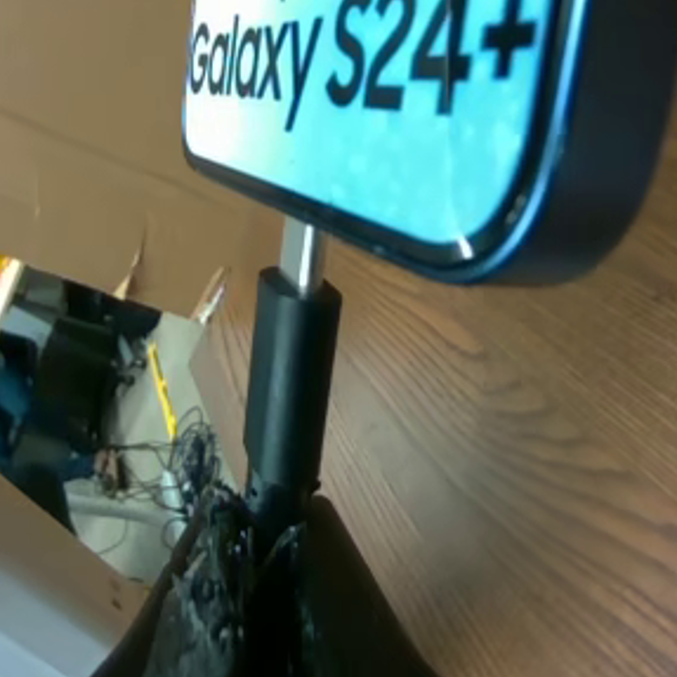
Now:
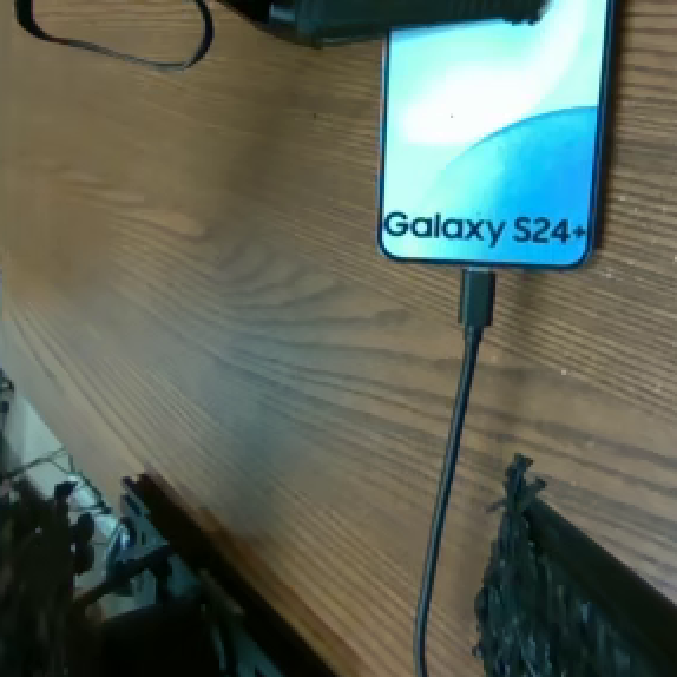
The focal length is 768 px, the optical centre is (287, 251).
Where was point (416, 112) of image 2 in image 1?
moved
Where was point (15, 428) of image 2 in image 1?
[132, 405]
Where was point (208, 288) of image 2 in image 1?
[462, 407]
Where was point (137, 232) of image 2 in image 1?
[397, 318]
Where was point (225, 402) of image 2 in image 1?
[440, 522]
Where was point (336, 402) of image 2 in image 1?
[579, 586]
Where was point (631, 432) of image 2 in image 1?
out of view
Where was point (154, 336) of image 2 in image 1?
[379, 422]
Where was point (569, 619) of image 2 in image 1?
on the gripper
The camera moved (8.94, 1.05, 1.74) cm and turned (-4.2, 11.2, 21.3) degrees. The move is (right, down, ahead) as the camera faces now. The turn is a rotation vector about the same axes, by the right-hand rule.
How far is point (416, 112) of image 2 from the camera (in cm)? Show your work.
Same point in image 1: it moved, so can't triangulate
Depth by eye: about 27.6 cm
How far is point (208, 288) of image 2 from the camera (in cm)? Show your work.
Same point in image 1: (462, 407)
Lens distortion: small
With the camera's turn undone = (462, 407) rotated by (4.2, -11.2, -21.3) degrees = (344, 302)
Shift in x = 344 - 208 = 136 px
Pixels from centre = 344 - 287 = 57 px
Depth = (focal length * move right - pixels from centre * move ahead) / shift = (768 * 8.94 - 57 * 1.74) / 136 = (6865.92 - 99.18) / 136 = 6766.74 / 136 = 49.8 cm
